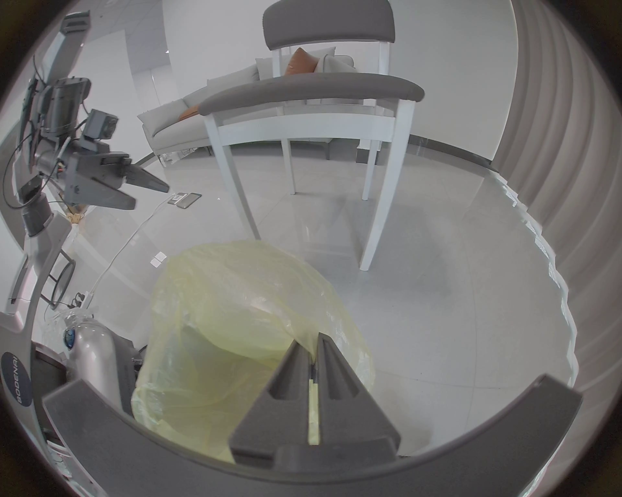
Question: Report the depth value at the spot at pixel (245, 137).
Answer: 260 mm

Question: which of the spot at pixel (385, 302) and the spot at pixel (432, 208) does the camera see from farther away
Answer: the spot at pixel (432, 208)

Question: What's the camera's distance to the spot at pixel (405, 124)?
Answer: 194 mm

